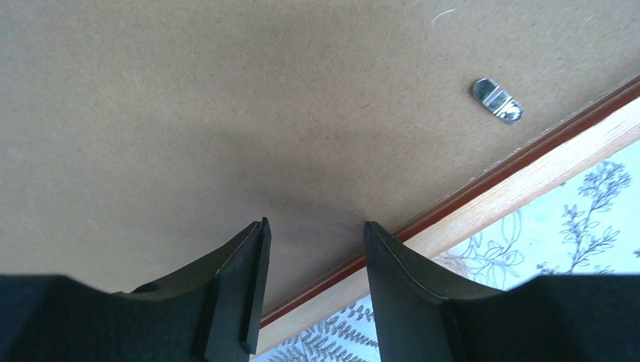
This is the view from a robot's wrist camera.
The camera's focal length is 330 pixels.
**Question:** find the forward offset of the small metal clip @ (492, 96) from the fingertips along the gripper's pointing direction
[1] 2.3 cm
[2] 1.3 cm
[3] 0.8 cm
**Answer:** 1

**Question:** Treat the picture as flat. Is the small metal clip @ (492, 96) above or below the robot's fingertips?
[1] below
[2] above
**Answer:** 2

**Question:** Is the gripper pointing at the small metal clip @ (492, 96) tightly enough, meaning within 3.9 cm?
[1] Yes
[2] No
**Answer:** 2

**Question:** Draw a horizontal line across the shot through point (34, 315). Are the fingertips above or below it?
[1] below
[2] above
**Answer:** 2

